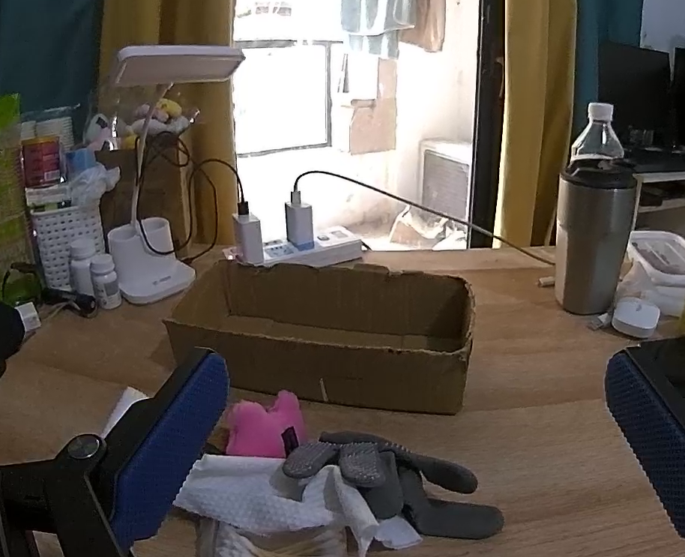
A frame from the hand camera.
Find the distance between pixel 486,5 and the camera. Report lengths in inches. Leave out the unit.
44.4
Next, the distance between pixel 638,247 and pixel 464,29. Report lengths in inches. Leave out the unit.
51.8
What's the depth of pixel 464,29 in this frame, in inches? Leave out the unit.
59.2
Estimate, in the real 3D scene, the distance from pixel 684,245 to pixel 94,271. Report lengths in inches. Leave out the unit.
31.0
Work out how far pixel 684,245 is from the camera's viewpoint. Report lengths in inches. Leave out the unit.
20.8
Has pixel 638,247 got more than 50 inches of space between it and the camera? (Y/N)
N
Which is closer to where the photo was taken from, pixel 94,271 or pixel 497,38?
pixel 94,271
